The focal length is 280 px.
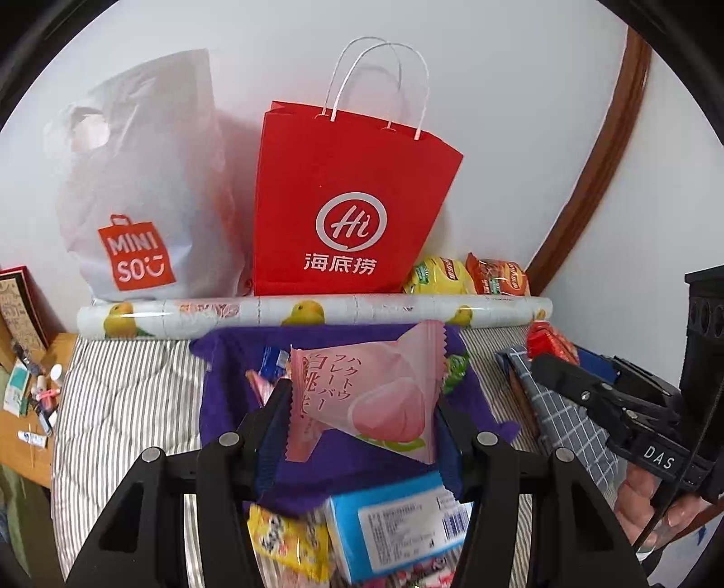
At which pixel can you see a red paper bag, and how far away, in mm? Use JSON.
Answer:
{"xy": [349, 208], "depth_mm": 297}

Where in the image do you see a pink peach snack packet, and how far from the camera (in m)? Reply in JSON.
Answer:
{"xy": [367, 398], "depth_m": 0.094}

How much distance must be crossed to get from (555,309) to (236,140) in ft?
2.65

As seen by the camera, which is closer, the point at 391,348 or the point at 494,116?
the point at 391,348

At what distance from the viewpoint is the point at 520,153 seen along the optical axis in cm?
39.9

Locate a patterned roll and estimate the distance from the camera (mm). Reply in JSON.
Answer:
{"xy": [317, 312], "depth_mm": 338}

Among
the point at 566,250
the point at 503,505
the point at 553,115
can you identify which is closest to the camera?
the point at 503,505

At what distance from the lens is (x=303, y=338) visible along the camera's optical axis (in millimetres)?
344

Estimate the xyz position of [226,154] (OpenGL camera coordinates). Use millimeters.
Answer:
(-177, 216, -301)

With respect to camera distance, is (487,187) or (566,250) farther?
(566,250)

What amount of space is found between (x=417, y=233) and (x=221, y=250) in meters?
0.25

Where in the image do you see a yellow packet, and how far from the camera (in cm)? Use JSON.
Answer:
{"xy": [290, 543], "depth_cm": 16.7}

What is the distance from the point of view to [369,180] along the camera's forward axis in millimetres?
275

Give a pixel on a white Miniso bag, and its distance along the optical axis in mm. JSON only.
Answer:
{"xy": [136, 190], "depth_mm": 177}

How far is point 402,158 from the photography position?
262 mm

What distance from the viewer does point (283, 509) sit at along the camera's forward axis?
0.20 meters

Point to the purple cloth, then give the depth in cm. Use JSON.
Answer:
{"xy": [235, 407], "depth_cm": 26.2}

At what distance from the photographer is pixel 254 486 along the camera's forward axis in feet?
0.21

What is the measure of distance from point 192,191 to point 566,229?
30.24 inches

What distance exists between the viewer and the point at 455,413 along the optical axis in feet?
0.29

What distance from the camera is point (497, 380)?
0.42 metres

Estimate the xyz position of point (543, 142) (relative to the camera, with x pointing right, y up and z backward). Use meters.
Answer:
(0.373, 0.343, -0.382)

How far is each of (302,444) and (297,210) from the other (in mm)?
251
